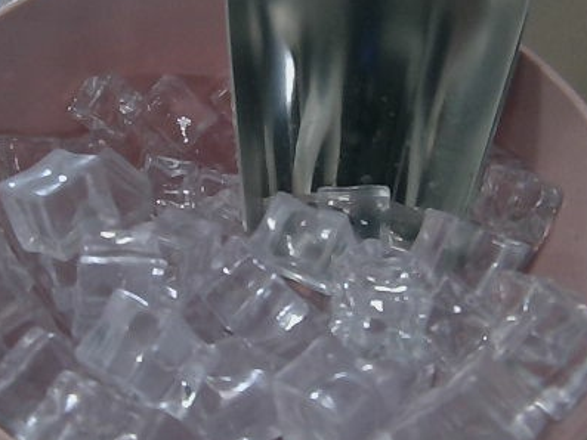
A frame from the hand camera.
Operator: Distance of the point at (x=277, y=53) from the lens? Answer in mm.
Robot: About 214 millimetres.
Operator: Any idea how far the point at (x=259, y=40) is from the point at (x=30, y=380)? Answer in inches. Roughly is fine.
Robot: It's about 5 inches.
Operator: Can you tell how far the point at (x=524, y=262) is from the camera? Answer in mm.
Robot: Around 225 millimetres.
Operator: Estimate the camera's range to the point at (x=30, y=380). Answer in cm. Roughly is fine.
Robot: Its depth is about 19 centimetres.
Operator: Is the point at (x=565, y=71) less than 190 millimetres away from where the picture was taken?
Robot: no
